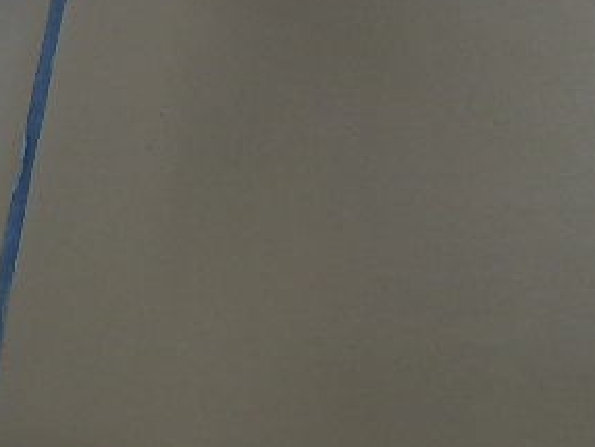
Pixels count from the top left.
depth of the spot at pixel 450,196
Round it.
51 centimetres
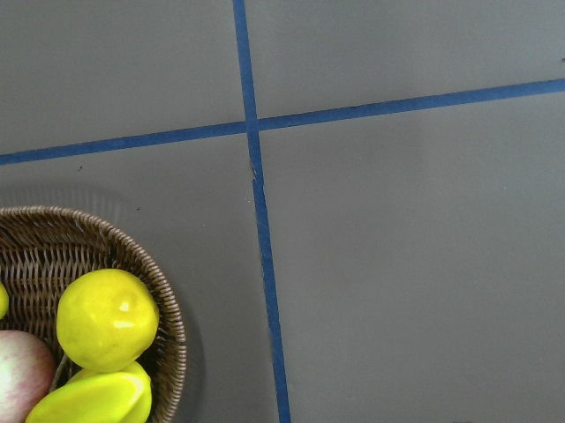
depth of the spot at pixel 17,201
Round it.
36 centimetres
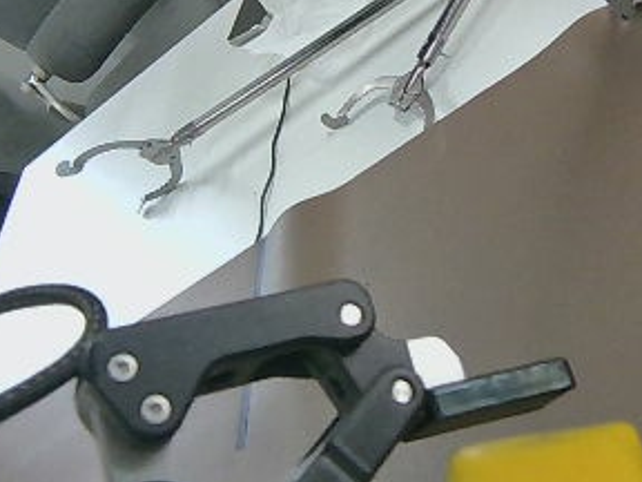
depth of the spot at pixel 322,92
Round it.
115 centimetres
